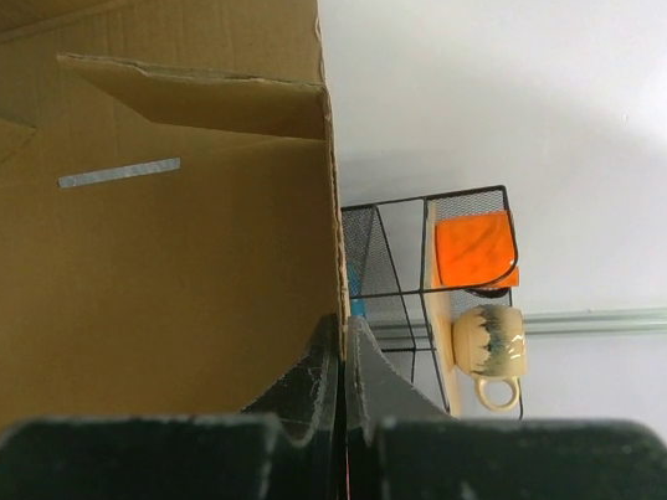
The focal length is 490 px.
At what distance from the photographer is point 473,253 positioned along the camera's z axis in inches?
20.44

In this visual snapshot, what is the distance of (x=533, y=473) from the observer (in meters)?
0.03

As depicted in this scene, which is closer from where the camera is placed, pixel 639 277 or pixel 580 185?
pixel 580 185

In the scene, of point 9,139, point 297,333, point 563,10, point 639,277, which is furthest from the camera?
point 639,277

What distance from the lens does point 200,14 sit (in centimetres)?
17.4

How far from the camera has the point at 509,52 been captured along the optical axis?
0.53 meters

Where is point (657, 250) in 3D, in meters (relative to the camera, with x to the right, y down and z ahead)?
(0.454, 0.000, 0.660)

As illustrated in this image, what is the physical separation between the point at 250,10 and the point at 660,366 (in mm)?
779

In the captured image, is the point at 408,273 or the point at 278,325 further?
the point at 408,273

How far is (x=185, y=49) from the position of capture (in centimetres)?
17.7

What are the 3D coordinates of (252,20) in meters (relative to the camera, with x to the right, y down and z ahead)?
(-0.028, -0.079, 0.169)

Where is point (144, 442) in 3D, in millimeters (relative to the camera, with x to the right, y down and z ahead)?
(-13, 13, 33)

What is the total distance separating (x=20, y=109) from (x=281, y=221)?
0.12 metres

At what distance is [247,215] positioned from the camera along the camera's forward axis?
0.18 metres

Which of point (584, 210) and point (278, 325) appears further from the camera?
point (584, 210)

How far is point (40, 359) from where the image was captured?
0.652 feet

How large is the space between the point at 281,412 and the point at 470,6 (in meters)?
0.53

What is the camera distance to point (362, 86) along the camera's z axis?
58.4cm

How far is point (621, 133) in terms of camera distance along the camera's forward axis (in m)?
0.56

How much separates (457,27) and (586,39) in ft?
0.45

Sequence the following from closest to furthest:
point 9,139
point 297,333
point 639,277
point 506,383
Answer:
1. point 297,333
2. point 9,139
3. point 506,383
4. point 639,277

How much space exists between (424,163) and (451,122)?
67 millimetres

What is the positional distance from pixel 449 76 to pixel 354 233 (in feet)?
0.71
